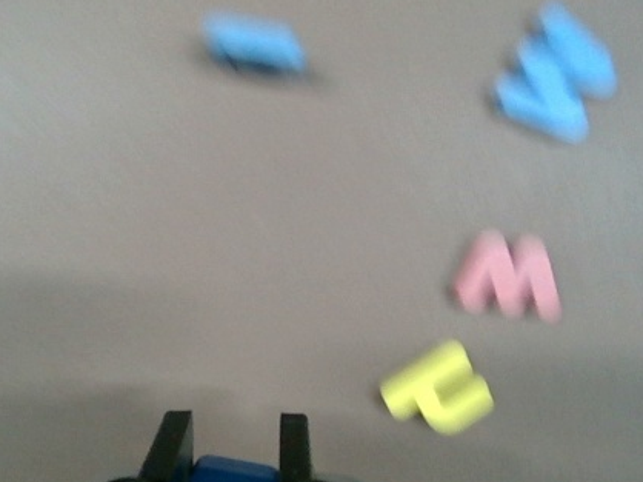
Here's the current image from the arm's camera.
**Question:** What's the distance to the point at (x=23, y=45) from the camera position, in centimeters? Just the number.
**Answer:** 20.8

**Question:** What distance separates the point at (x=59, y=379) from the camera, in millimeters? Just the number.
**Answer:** 211

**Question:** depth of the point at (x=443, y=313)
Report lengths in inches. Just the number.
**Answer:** 8.7

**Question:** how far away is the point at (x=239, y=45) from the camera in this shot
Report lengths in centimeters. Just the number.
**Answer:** 19.4

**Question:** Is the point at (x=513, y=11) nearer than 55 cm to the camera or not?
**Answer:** Yes.

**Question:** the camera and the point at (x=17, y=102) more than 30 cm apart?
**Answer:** No.

